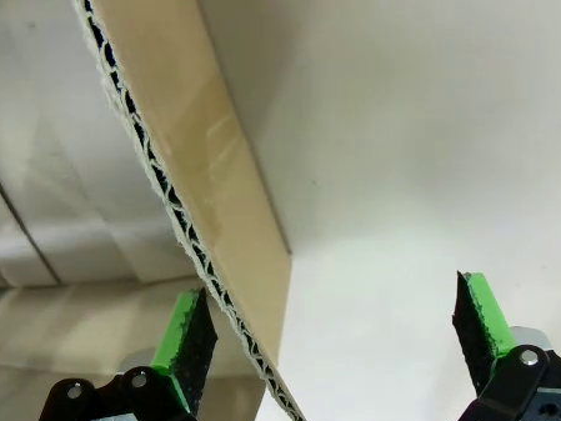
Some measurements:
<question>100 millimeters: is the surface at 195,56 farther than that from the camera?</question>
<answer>Yes</answer>
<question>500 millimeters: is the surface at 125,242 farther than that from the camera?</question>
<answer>No</answer>
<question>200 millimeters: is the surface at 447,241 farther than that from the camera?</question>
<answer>Yes</answer>
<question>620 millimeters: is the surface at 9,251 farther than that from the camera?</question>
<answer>No</answer>
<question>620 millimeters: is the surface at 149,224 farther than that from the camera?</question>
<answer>No</answer>
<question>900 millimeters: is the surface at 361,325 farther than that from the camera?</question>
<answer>No</answer>
